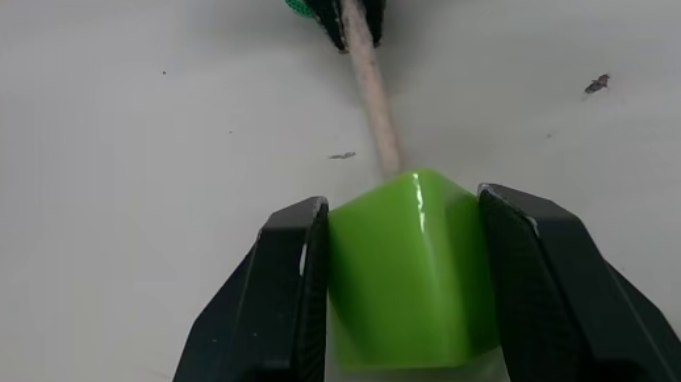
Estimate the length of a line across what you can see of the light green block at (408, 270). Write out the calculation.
True size ≈ 3.1 cm
Opposite edges: (398, 176), (420, 369)
Size in the image = √((420 - 398)² + (369 - 176)²) = 194 px
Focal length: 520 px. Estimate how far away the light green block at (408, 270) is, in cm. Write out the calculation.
Distance = focal length × true size / size in the image = 520 × 3.1 / 194 = 8.3 cm
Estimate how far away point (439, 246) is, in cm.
8.1
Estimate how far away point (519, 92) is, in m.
0.115
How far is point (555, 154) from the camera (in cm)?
10.6
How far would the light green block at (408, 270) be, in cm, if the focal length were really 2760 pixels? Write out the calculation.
Distance = focal length × true size / size in the image = 2760 × 3.1 / 194 = 44.1 cm
